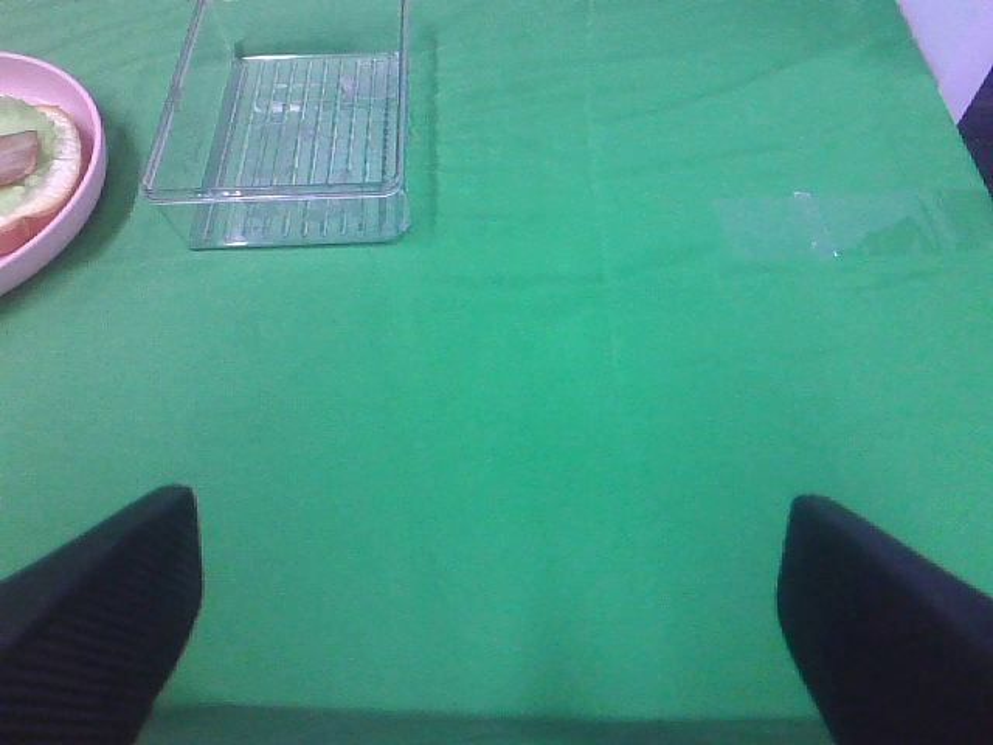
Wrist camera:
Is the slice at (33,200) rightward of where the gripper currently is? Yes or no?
no
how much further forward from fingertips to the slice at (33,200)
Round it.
33 centimetres ahead.
